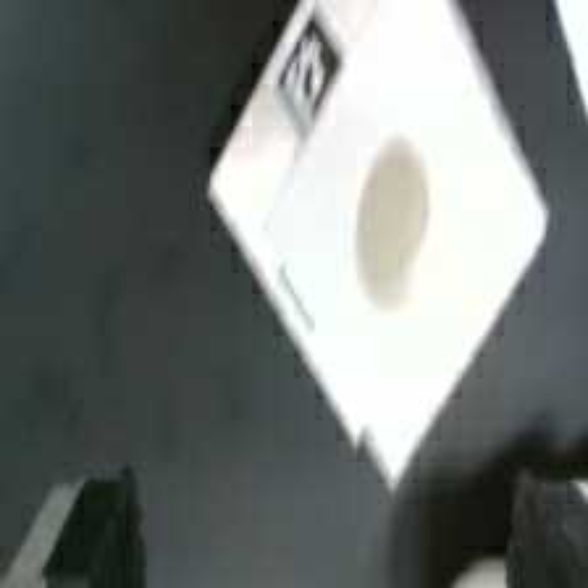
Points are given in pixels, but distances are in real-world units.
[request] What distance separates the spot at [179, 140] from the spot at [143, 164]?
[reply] The distance is about 16 millimetres.
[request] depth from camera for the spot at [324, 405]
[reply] The camera is 187 millimetres from the spot at [324, 405].
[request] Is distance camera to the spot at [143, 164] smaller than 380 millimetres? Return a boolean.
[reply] True
